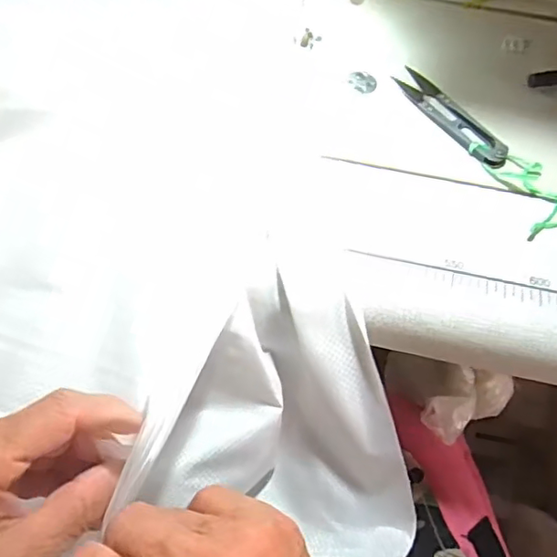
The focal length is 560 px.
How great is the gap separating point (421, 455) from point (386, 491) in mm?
181

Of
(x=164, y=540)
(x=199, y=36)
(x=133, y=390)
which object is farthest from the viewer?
(x=199, y=36)

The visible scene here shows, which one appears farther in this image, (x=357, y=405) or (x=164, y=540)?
(x=357, y=405)

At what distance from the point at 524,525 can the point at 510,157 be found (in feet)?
2.171

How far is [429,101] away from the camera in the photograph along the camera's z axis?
0.384 m

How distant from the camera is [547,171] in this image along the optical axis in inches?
14.15

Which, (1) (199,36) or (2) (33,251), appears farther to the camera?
(1) (199,36)

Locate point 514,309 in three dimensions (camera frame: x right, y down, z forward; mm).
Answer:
(133, 17, 316)

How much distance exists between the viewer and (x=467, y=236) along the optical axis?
33.7 cm

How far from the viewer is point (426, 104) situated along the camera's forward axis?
38.3cm

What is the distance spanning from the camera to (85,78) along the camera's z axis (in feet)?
1.121

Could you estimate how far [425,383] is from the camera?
495mm

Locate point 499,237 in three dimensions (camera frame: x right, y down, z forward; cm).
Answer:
(13.3, -2.4, 33.6)

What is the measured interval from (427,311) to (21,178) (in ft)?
0.782

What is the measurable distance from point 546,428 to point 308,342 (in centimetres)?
66.9

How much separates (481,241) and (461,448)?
257mm

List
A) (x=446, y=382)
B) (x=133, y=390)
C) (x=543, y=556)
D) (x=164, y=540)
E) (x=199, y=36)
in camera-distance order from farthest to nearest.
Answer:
1. (x=543, y=556)
2. (x=446, y=382)
3. (x=199, y=36)
4. (x=133, y=390)
5. (x=164, y=540)

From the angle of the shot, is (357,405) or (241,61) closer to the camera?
(357,405)

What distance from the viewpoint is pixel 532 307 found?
31.5 cm

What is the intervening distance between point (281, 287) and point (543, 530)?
69.6 cm

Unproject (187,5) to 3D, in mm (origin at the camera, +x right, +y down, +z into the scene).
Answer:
(-63, -189, 388)

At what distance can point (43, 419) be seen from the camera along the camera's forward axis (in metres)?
0.218

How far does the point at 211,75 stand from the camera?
1.250 ft
